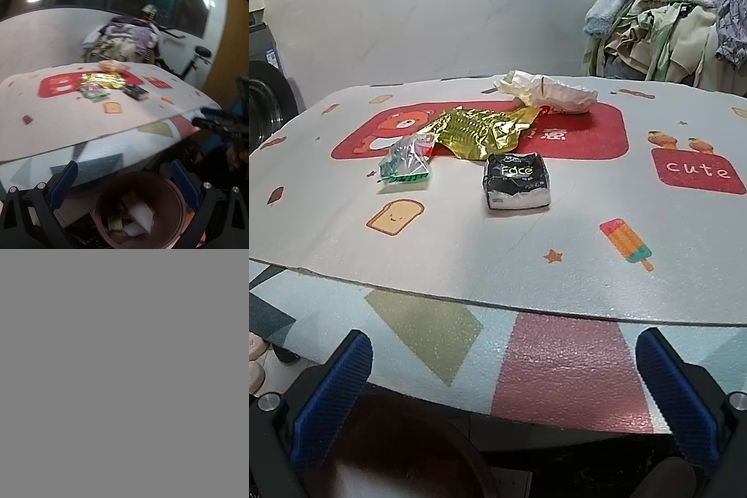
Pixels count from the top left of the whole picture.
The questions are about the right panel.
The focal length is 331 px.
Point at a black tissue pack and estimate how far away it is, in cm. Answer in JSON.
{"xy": [517, 181], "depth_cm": 25.9}
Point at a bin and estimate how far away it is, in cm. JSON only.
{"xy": [489, 488], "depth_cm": 23.6}
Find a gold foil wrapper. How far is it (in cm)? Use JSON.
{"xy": [484, 132], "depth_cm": 33.0}
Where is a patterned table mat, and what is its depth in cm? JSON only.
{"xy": [612, 263], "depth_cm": 20.8}
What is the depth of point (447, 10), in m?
0.98
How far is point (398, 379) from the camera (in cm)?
17.3
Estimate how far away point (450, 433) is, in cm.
28.5
